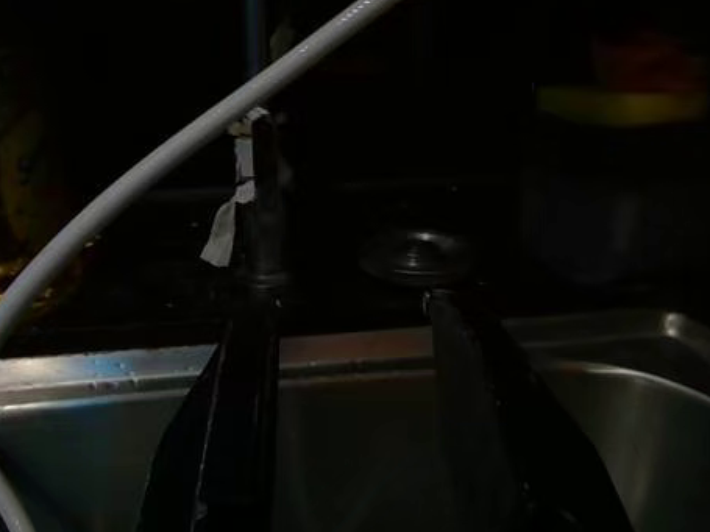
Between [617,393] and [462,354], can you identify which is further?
[617,393]

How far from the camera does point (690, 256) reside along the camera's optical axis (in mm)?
406

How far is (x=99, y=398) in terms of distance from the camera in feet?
1.142

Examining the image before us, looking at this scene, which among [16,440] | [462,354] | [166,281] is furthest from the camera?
[166,281]

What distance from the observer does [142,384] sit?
13.95 inches

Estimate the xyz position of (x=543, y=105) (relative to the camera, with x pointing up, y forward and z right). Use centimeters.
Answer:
(10.4, 40.7, 12.1)

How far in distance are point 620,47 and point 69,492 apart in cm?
40.7

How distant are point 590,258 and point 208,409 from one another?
369 mm

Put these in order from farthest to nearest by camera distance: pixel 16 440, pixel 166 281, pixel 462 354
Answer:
pixel 166 281, pixel 16 440, pixel 462 354

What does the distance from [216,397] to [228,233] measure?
11.83 inches

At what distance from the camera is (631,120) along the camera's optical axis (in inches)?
14.42

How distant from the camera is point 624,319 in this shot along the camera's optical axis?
393mm

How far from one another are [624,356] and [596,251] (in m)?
0.066

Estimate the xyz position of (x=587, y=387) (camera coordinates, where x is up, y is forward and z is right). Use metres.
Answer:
(-0.069, 0.373, 0.132)

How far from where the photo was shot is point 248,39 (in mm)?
342

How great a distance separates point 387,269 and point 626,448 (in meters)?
0.171

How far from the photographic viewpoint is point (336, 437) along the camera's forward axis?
0.373 meters

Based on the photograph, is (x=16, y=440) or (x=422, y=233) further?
(x=422, y=233)

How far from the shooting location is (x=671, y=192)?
1.266 feet

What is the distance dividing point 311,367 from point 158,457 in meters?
0.293

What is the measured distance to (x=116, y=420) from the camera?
1.147ft

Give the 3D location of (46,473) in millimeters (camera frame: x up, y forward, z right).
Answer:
(-117, 346, -175)
